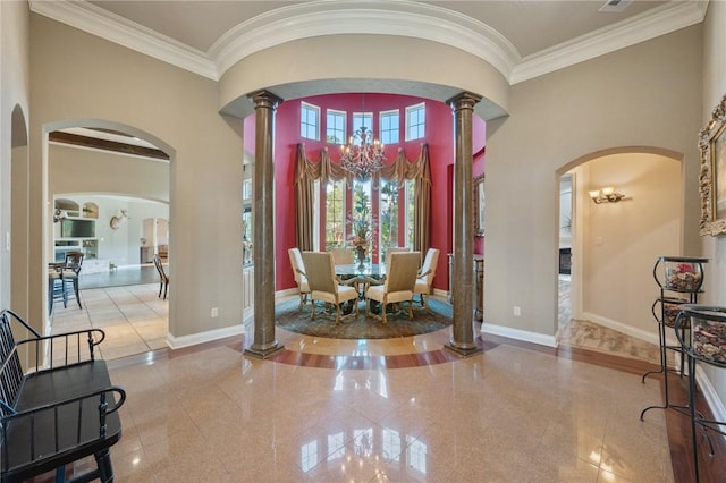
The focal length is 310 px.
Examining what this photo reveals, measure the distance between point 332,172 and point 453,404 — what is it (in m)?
5.99

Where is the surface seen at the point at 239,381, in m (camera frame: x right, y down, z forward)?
(-1.14, 1.30, 2.84)

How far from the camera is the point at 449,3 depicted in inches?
116

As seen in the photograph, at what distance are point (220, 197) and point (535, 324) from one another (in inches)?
170

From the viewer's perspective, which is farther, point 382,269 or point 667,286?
point 382,269

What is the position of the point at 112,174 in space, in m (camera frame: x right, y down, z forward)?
(-6.11, -1.65, 7.48)

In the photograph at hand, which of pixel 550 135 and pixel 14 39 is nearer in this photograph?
pixel 14 39

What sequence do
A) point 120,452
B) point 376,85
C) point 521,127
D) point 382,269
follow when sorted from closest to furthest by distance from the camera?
point 120,452
point 376,85
point 521,127
point 382,269

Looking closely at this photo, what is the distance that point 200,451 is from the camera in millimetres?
1912

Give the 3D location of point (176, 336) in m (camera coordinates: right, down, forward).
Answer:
(-2.22, 1.13, 3.65)

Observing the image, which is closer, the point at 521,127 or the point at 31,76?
the point at 31,76

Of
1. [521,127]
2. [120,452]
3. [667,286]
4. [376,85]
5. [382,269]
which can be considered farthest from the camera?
[382,269]

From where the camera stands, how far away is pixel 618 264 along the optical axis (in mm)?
4434

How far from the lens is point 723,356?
153 cm

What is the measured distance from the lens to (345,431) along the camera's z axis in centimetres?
213

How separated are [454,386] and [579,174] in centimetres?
412

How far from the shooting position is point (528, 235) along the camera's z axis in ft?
12.8

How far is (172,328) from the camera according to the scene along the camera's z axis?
3695 mm

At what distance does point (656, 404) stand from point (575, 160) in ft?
8.30

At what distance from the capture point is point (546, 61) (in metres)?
3.73

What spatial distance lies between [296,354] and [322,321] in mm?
1283

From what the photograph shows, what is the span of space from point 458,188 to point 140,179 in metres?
8.11

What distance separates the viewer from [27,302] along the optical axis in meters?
2.74
